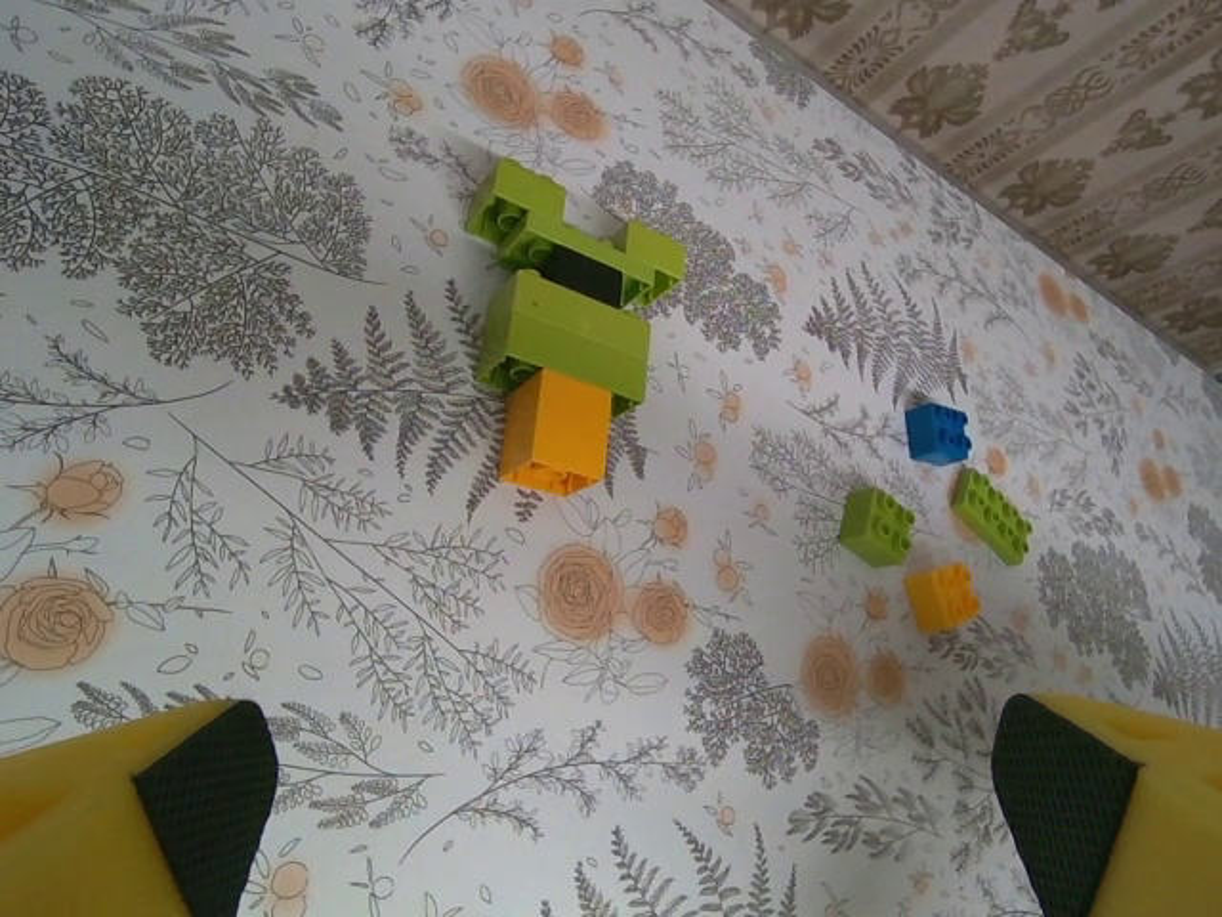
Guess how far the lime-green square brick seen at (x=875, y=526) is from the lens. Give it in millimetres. 388 mm.
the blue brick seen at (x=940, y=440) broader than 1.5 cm Yes.
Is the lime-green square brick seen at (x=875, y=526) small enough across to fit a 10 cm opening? Yes.
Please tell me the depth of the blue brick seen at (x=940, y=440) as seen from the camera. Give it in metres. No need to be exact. 0.44 m.
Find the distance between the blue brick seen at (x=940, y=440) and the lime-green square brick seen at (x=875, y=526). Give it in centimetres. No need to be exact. 9 cm.
